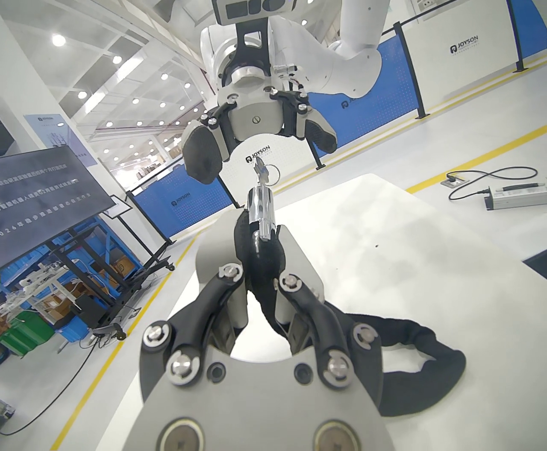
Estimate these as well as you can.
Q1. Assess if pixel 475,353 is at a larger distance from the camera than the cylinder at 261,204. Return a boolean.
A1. true

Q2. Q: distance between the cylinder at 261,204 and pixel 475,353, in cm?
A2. 24.3 centimeters

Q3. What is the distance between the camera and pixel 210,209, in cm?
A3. Approximately 351.3 centimeters.

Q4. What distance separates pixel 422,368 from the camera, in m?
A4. Looks like 0.179 meters.

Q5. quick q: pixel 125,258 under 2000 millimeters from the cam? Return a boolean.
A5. false

